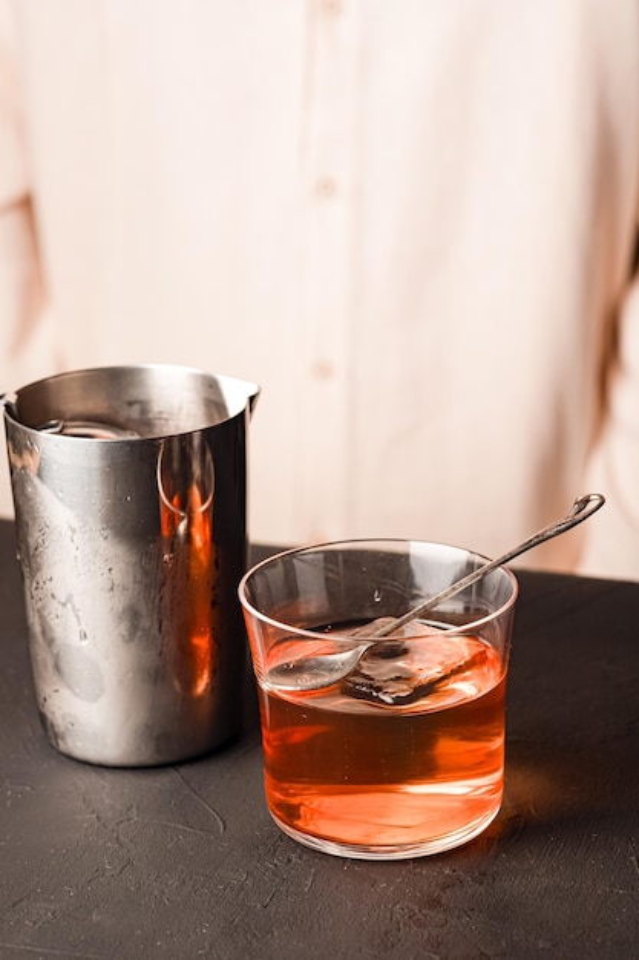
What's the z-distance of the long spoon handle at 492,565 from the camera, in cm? It's roughly 67.7 centimetres from the lens.
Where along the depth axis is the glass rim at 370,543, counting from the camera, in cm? That's 72.0 centimetres.
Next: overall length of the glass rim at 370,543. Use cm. around 9.0 centimetres
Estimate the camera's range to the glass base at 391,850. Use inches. 26.1 inches or so.
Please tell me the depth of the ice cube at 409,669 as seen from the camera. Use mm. 655 millimetres.
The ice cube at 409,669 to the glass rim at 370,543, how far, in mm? Looks like 76 millimetres.
